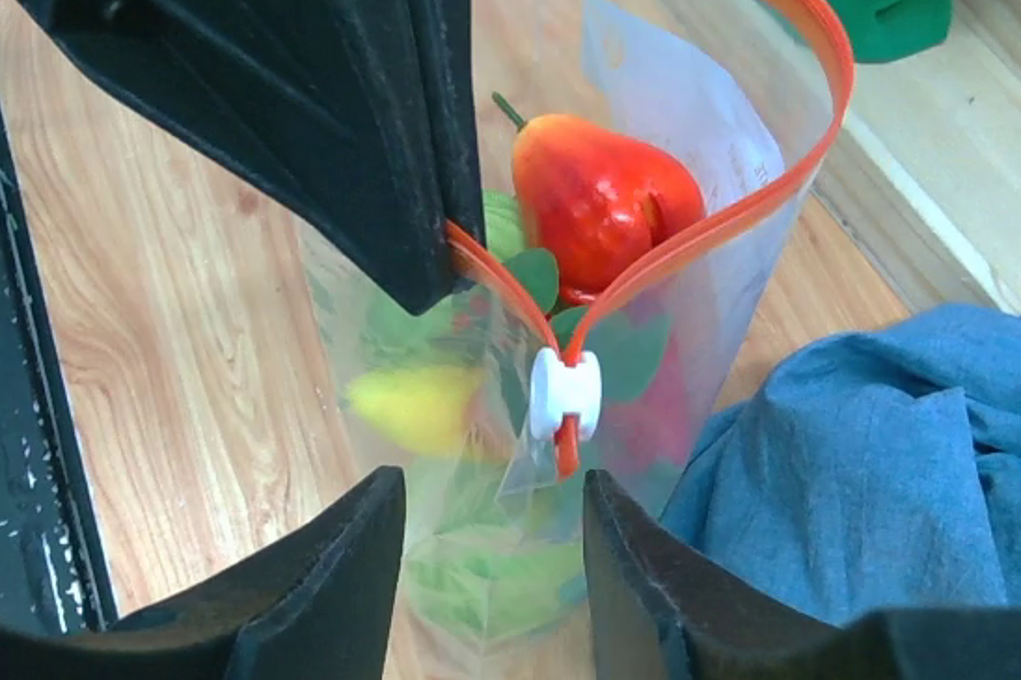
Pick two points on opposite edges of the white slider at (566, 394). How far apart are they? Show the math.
Physical size ≈ 1.2 cm
Opposite edges: (530, 394), (600, 394)
Size in the image = 600 − 530 = 70 px
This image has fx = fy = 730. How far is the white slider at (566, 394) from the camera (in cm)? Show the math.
Depth = focal length × physical size / size in the image = 730 × 1.2 / 70 = 12.5 cm
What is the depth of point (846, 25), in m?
0.524
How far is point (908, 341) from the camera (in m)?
0.319
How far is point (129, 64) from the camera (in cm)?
12.3
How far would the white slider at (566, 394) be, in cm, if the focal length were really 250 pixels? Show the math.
Depth = focal length × physical size / size in the image = 250 × 1.2 / 70 = 4.3 cm
